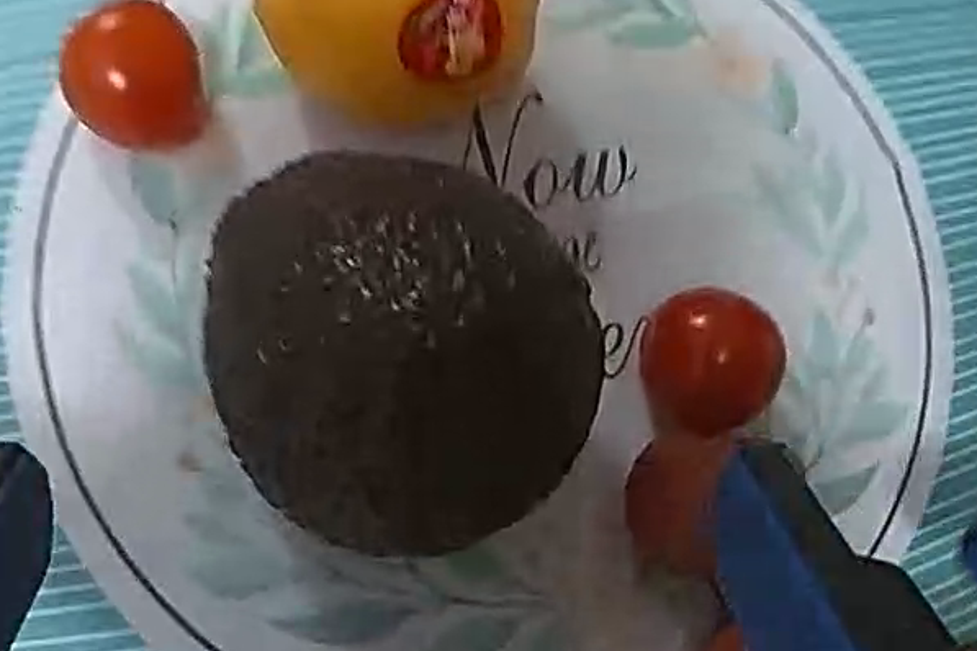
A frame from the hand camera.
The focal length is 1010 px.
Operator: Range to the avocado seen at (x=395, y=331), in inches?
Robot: Roughly 5.3 in.
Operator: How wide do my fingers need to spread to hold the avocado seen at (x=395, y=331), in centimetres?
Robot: Just about 6.0 cm.
